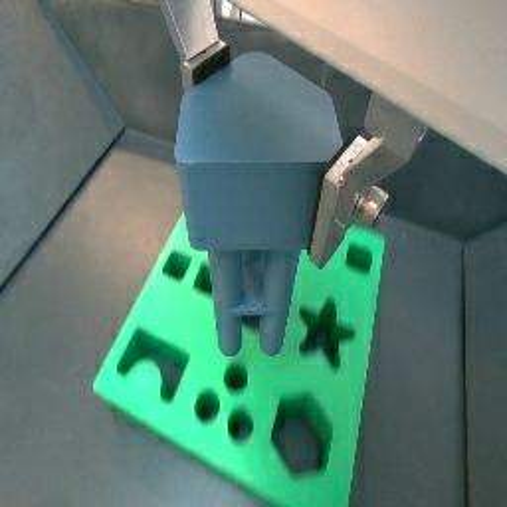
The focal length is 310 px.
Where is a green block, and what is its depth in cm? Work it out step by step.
Pixel: (199, 401)
Endpoints: (118, 338), (365, 373)
Span in pixels = √((365 - 118)² + (373 - 338)²) = 249 px
True span ≈ 23.2 cm
Distance from the camera = focal length × true span / span in pixels = 310 × 23.2 / 249 = 28.9 cm
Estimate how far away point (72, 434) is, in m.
0.304
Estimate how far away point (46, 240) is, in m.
0.419
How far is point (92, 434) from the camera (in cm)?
30.4
